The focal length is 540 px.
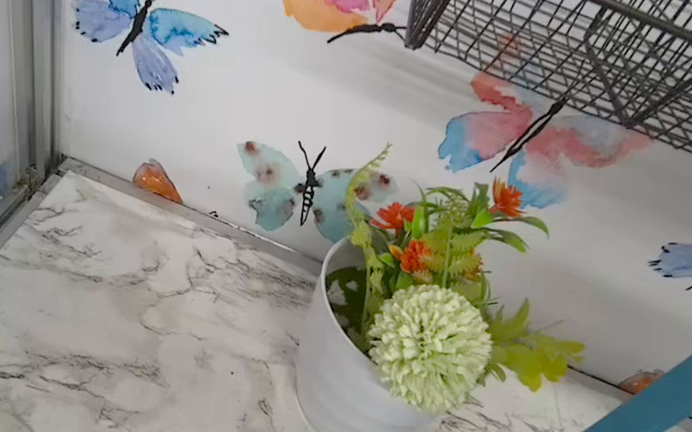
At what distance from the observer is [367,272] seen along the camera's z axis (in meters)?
0.335

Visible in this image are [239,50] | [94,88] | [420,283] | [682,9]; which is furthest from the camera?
[94,88]

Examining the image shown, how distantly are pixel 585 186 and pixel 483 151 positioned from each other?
0.087m

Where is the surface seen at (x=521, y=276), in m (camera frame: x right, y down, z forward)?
(0.161, 0.057, 0.557)

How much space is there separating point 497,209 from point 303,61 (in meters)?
0.199

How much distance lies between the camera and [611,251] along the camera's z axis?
1.739 ft

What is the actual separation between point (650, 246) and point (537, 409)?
0.165 meters

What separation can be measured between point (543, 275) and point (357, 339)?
271 mm

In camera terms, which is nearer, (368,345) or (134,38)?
(368,345)

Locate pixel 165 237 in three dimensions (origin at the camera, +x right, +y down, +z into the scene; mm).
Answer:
(-172, 20, 488)

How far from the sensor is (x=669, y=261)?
529 mm

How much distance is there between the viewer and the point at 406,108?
475 mm

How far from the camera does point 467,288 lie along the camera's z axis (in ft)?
1.130

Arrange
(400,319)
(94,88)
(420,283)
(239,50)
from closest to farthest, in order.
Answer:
(400,319) → (420,283) → (239,50) → (94,88)

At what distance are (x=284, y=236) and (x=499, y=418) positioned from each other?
25.4 cm

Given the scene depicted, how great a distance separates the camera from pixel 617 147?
0.475m

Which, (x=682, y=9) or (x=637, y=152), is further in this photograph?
(x=637, y=152)

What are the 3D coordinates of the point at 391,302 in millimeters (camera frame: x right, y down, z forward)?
(23, 48, 319)

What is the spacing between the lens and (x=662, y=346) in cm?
58.2

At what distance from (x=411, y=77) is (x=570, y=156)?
0.143m

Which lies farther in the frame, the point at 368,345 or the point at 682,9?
the point at 682,9

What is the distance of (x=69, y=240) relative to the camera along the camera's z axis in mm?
439

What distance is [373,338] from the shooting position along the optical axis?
32.1 cm
